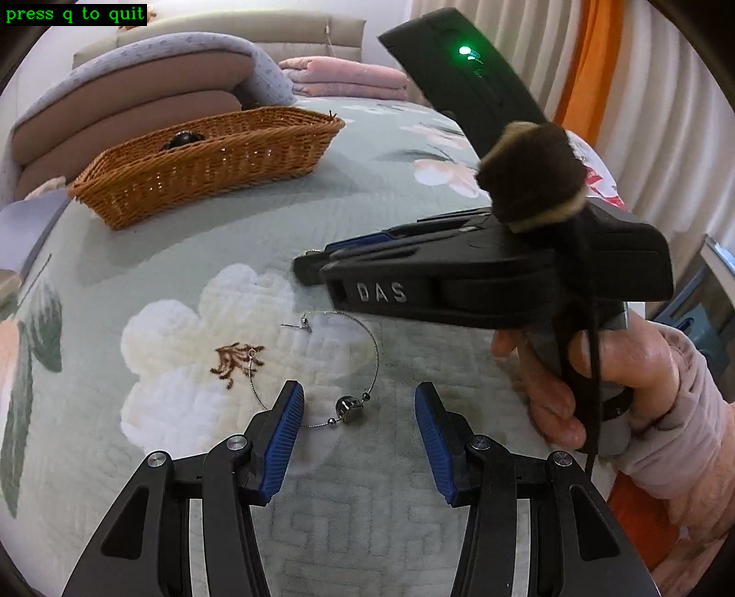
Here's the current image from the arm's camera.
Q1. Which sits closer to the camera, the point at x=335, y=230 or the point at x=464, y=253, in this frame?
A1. point at x=464, y=253

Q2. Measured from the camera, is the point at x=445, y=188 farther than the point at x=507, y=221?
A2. yes

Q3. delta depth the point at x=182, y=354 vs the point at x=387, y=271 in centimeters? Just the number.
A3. 4.2

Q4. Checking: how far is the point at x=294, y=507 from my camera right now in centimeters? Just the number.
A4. 9.0

